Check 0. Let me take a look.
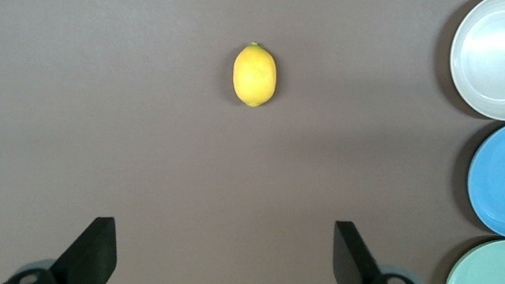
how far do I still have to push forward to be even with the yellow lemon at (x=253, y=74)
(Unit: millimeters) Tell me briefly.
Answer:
Around 358 mm forward.
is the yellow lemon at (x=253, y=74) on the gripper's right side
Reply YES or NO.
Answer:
YES.
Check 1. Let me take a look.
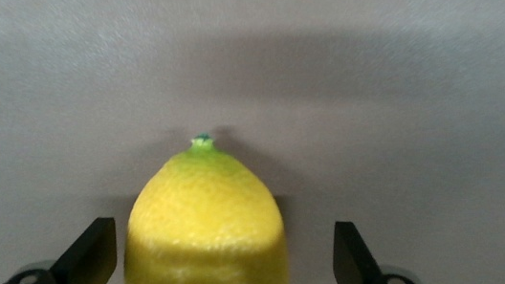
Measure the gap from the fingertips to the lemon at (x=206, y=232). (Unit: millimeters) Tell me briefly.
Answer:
approx 47 mm
